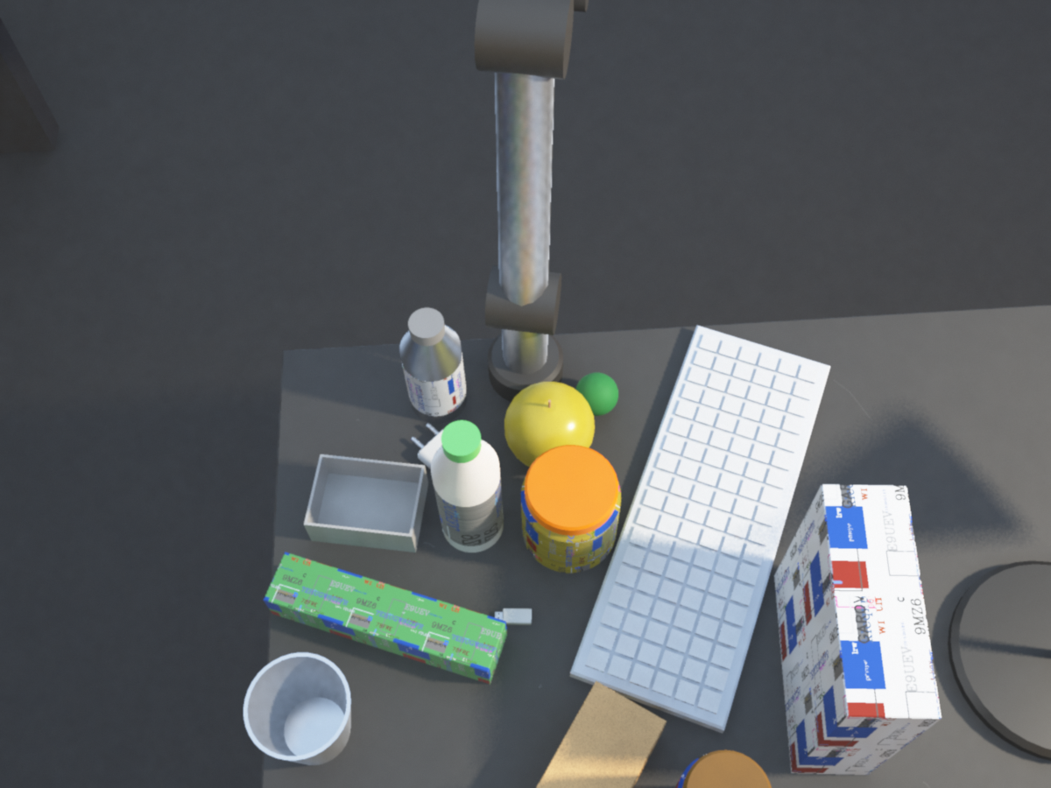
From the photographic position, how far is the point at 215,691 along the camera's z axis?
167.9 cm

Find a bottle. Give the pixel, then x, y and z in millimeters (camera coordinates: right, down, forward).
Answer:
(468, 488), at (-45, 74, 885)

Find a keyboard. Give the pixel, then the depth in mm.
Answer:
(703, 530), 985 mm

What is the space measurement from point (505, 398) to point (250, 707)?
1.189 feet

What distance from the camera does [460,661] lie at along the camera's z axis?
90.8cm

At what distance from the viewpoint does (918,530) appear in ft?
3.272

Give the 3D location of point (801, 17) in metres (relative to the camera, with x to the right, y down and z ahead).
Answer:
(0.566, -0.773, 2.332)

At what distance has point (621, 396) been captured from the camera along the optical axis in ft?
3.498

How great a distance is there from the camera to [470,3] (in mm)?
2364

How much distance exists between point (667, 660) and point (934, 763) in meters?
0.223

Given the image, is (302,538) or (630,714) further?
(302,538)

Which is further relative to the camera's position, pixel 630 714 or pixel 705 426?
pixel 705 426

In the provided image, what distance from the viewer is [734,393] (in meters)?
1.047

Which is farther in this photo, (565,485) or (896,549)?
(565,485)

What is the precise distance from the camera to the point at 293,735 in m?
0.915

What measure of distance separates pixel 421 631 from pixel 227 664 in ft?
2.896

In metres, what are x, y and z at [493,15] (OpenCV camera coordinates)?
(-0.020, -0.241, 0.724)

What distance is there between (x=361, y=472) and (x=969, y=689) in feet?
1.772

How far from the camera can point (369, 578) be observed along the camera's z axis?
0.983 m
